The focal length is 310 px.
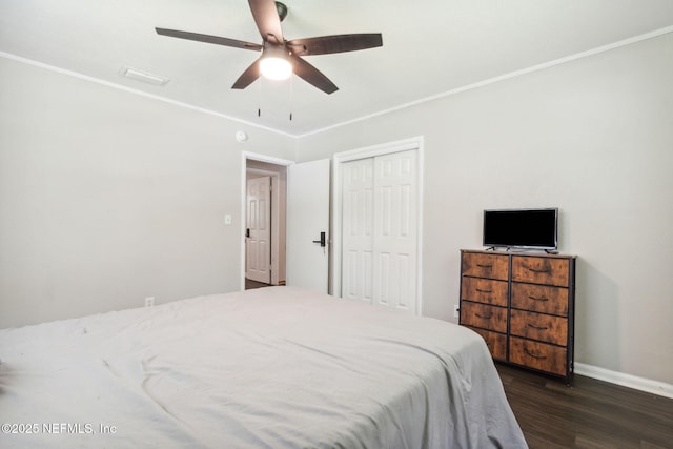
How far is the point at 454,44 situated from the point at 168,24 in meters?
2.00

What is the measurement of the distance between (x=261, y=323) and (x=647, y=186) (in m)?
2.75

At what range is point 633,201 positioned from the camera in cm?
219

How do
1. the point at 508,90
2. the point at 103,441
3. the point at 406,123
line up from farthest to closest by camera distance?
the point at 406,123
the point at 508,90
the point at 103,441

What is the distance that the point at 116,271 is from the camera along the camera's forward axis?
290cm

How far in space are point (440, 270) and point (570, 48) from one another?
6.87ft

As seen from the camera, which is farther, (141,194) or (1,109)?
(141,194)

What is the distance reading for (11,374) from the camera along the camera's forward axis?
3.25 ft

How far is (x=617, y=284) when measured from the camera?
2.24 metres

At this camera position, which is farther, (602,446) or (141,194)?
(141,194)

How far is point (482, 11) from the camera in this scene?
190 cm

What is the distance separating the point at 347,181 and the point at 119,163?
249 cm

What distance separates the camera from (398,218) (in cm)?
350

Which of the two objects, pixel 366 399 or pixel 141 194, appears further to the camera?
pixel 141 194

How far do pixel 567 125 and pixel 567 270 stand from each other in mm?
1169

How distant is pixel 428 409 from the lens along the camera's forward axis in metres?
1.04

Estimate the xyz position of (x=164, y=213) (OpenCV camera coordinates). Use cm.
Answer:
(-182, -11, 323)

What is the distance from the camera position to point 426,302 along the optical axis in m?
3.20

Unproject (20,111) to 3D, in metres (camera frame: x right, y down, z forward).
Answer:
(-2.54, -0.90, 2.46)

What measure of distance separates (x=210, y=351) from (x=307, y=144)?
12.0 ft

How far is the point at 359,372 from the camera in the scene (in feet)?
3.47

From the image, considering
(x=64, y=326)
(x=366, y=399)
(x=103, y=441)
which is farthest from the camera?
(x=64, y=326)

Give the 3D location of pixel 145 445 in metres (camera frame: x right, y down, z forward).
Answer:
(-0.44, 0.51, 0.71)
